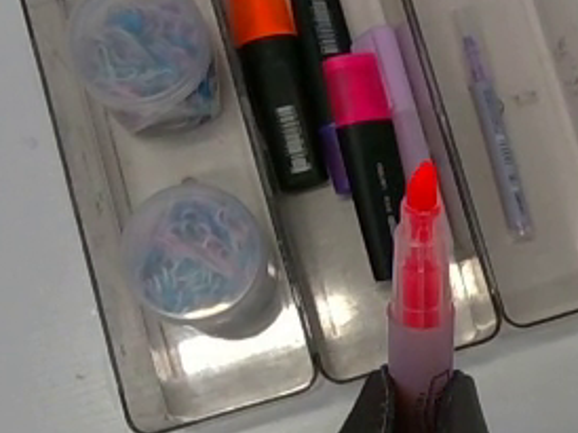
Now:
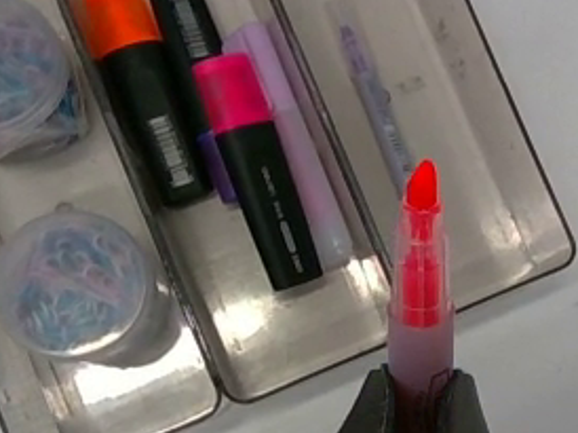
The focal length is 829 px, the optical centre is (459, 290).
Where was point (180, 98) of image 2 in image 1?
[307, 90]
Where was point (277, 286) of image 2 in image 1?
[378, 276]
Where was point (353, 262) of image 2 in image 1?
[452, 262]
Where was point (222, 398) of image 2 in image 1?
[318, 375]
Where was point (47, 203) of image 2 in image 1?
[175, 176]
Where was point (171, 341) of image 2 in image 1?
[273, 317]
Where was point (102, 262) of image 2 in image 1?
[221, 236]
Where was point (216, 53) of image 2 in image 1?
[345, 51]
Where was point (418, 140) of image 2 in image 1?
[526, 151]
